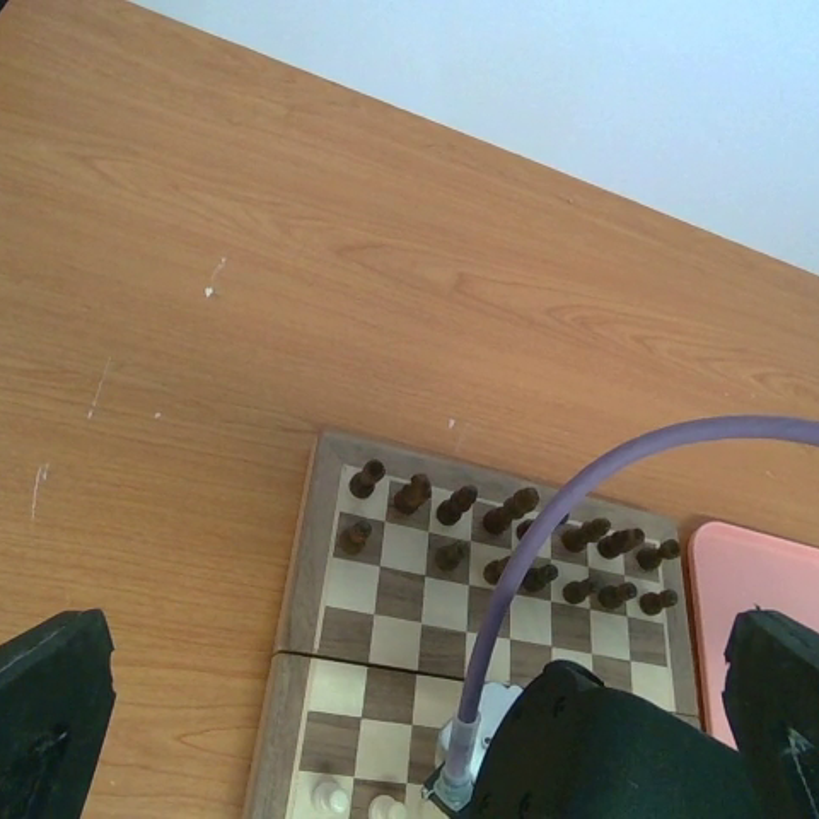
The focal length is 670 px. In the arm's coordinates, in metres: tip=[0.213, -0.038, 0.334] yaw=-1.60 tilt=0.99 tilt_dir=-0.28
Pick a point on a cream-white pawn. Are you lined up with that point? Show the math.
Cream-white pawn: pixel (328, 789)
Spot straight below the gripper: (209, 745)
Error right in the picture ≈ 0.061 m
Error up in the picture ≈ -0.020 m
Picture right, in the arm's axes = (cos(yaw), sin(yaw)) = (cos(-1.60), sin(-1.60)) = (-0.029, -1.000)
Picture up, in the arm's axes = (-sin(yaw), cos(yaw)) = (1.000, -0.029)
Move = error right · picture right + error up · picture up = 0.061 · (-0.029, -1.000) + (-0.020) · (1.000, -0.029) = (-0.022, -0.060) m
New position = tip + move = (0.213, -0.038) + (-0.022, -0.060) = (0.191, -0.098) m
Length of the move = √((-0.022)² + (-0.060)²) = 0.064 m
Lined up (within 0.02 m)? 0.064 ≥ 0.02, so no
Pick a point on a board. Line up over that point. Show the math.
Board: pixel (377, 630)
Spot straight below the gripper: (209, 745)
Error right in the picture ≈ 0.086 m
Error up in the picture ≈ 0.064 m
Picture right, in the arm's axes = (cos(yaw), sin(yaw)) = (cos(-1.60), sin(-1.60)) = (-0.029, -1.000)
Picture up, in the arm's axes = (-sin(yaw), cos(yaw)) = (1.000, -0.029)
Move = error right · picture right + error up · picture up = 0.086 · (-0.029, -1.000) + 0.064 · (1.000, -0.029) = (0.062, -0.088) m
New position = tip + move = (0.213, -0.038) + (0.062, -0.088) = (0.275, -0.126) m
Length of the move = √(0.062² + (-0.088)²) = 0.108 m
Lined up already (within 0.02 m)? 0.108 ≥ 0.02, so no
